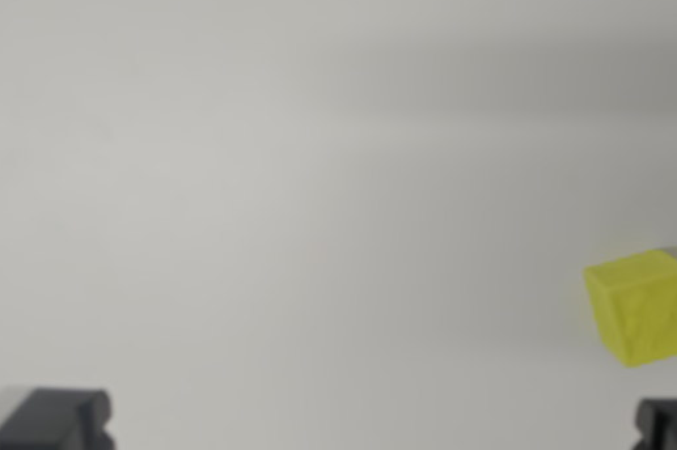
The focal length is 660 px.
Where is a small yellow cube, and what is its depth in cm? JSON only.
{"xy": [648, 306], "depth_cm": 42.2}
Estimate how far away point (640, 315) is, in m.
0.423
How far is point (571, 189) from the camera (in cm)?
45.6
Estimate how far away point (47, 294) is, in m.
0.483
